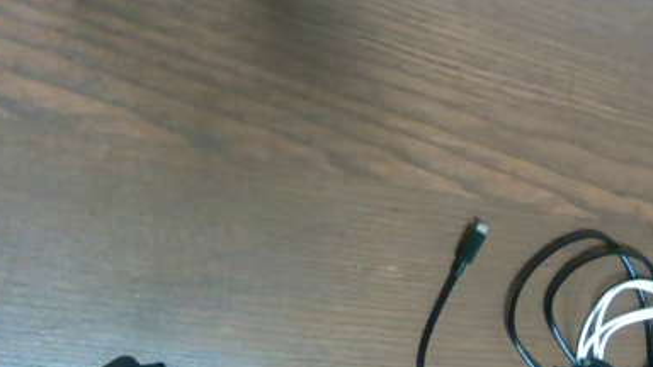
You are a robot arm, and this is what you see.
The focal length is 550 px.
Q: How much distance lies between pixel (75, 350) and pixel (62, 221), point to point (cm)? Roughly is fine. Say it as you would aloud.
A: six centimetres
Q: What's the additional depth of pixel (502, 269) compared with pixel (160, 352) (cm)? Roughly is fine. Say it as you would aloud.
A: seven centimetres
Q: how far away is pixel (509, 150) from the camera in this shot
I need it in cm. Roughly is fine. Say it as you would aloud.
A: thirty-seven centimetres
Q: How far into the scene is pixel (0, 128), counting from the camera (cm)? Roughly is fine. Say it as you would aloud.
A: twenty-eight centimetres
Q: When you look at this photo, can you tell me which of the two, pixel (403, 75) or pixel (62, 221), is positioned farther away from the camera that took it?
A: pixel (403, 75)
